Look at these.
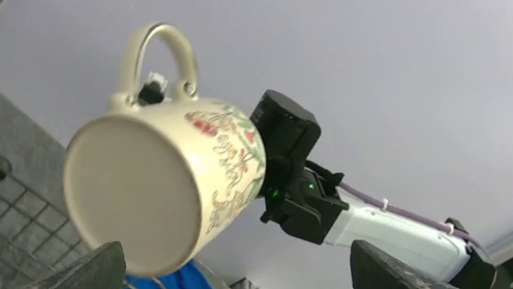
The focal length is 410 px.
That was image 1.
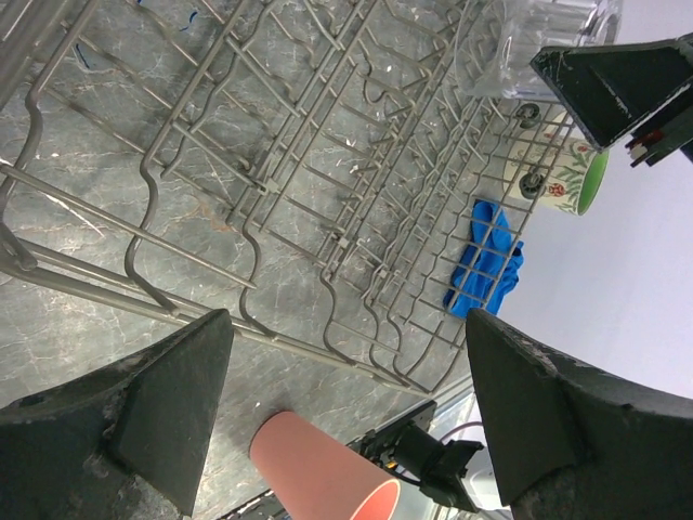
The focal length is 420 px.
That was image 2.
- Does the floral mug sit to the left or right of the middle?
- right
